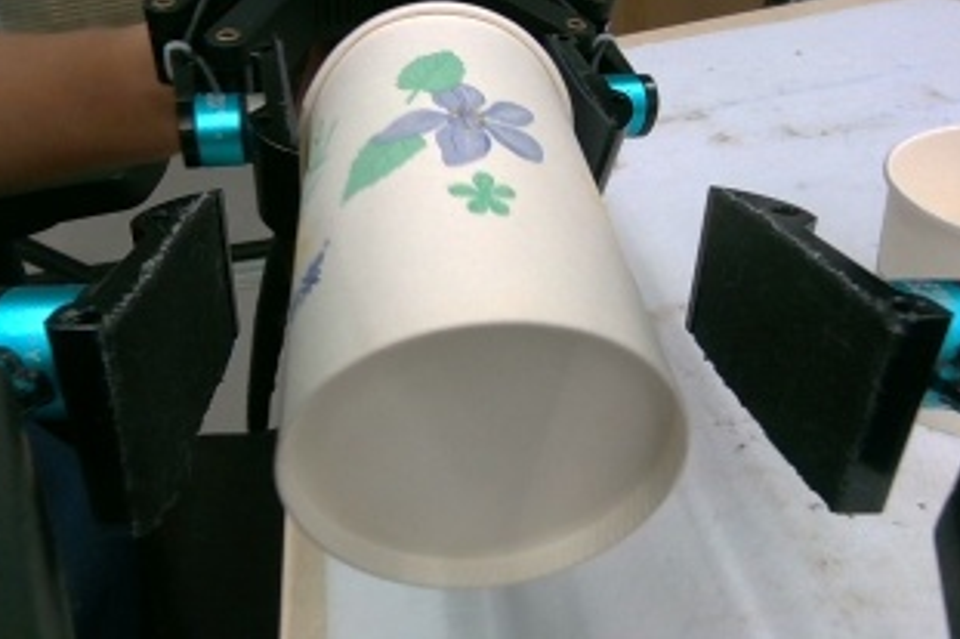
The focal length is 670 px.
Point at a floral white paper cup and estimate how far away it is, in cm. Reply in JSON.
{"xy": [486, 433], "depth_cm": 8.0}
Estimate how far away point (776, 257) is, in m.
0.076
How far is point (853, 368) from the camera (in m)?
0.064
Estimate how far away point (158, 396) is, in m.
0.077
